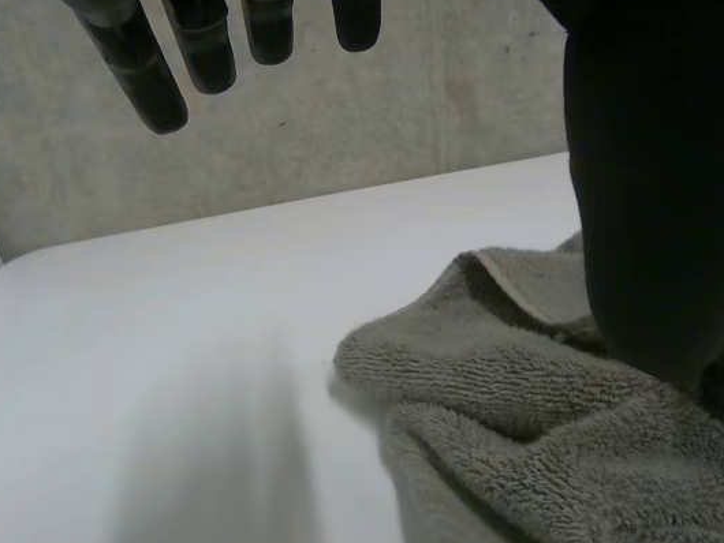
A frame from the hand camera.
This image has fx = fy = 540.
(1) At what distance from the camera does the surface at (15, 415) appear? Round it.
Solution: about 36 cm
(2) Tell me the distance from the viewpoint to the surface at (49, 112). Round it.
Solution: about 60 cm
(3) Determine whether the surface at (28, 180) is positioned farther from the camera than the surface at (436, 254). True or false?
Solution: true
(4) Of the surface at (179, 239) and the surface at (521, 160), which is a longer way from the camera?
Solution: the surface at (521, 160)
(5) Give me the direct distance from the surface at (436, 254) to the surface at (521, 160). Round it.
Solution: about 32 cm
